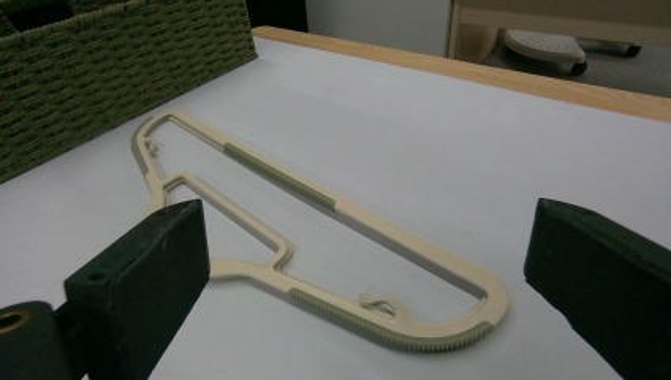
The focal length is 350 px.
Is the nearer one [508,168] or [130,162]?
[508,168]

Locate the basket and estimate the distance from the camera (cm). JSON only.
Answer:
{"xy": [119, 64], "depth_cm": 39.4}

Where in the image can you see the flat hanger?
[315, 230]

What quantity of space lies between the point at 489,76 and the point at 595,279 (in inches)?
17.67

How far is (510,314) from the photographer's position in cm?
20.1

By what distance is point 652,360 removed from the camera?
6.3 cm

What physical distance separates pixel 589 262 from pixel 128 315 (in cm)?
9.0

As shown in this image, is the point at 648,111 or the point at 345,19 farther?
the point at 345,19

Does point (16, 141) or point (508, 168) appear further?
point (16, 141)

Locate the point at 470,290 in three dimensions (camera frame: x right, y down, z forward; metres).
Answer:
(0.085, 0.063, 0.214)

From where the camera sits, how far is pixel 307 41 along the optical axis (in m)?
0.597

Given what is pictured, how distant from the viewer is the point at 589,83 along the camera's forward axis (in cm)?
151.6

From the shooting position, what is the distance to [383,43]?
1.601 m

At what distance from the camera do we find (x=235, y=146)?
354 mm

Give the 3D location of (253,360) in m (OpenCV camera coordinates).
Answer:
(-0.046, 0.098, 0.196)

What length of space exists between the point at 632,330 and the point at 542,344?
0.486ft

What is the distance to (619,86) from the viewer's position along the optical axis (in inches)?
57.82

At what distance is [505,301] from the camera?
204 mm

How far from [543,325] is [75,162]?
450 millimetres
